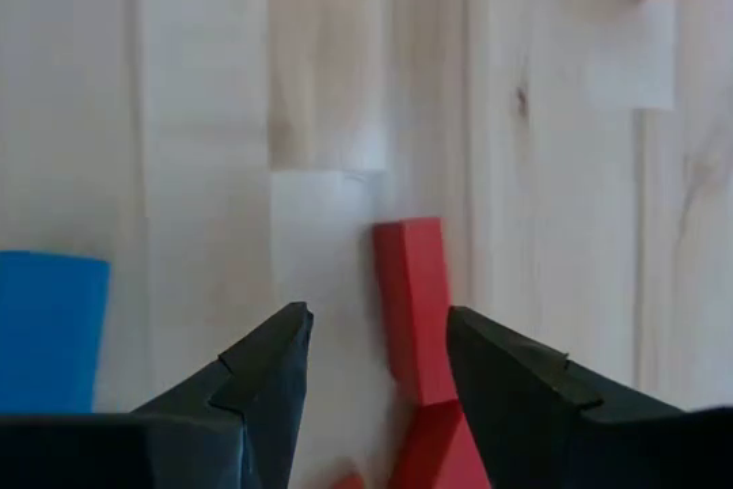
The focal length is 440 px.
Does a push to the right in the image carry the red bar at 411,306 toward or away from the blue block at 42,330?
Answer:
away from
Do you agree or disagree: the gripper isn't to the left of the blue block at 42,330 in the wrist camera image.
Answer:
agree
